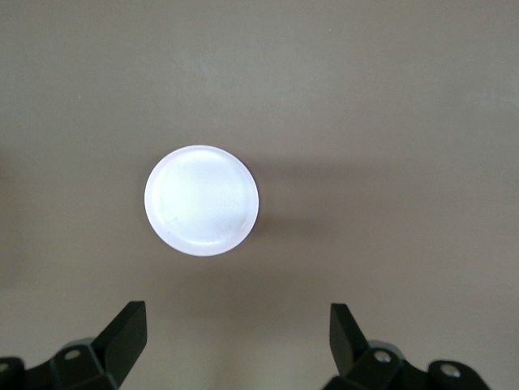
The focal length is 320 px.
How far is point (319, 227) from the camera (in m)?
0.540
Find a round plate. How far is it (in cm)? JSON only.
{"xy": [200, 194], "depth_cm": 52.1}
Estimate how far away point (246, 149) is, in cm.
50.8
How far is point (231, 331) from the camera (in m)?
0.582
